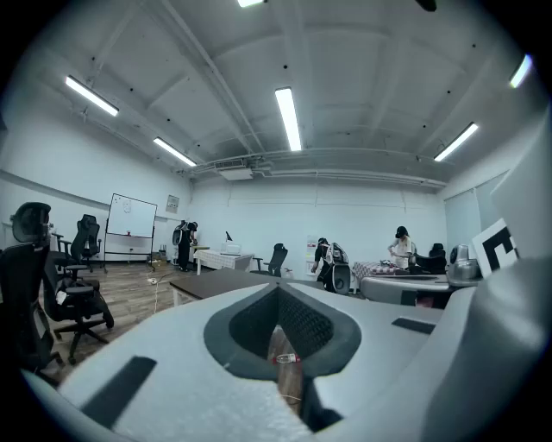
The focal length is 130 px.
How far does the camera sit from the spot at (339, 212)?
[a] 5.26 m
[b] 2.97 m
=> b
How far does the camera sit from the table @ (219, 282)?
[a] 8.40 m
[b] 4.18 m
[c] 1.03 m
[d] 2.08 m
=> c
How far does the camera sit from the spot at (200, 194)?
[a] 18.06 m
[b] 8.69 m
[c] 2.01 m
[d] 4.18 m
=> d
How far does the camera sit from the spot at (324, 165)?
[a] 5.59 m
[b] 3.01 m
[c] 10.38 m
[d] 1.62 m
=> b
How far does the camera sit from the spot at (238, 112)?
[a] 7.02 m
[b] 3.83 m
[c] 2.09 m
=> c
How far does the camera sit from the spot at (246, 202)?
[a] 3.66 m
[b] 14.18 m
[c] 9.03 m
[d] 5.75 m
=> a
